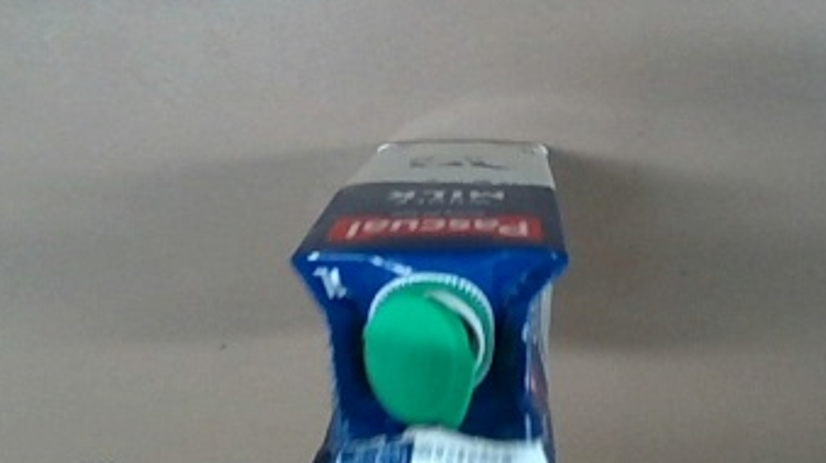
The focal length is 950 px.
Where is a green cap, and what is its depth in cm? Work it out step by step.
Position in the image: (430, 335)
Endpoints: (423, 425), (432, 275)
Span in the image = sqrt((432 - 423)^2 + (425 - 275)^2) = 150 px
Actual span: about 3.7 cm
Depth = focal length * actual span / span in the image = 950 * 3.7 / 150 = 23.4 cm
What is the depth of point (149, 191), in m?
0.433
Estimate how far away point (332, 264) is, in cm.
24.1
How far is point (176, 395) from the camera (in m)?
0.451
